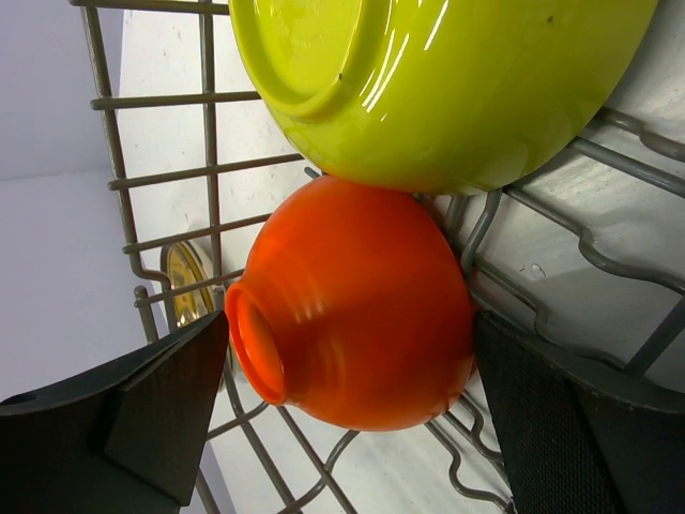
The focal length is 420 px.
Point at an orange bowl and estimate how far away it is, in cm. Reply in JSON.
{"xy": [350, 313], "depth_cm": 13.2}
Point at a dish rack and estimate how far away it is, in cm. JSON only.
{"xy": [476, 268], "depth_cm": 14.7}
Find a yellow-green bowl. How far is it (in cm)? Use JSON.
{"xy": [408, 95], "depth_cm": 8.3}
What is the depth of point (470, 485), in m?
0.18
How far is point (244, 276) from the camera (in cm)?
15.7
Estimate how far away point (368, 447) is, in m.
0.25
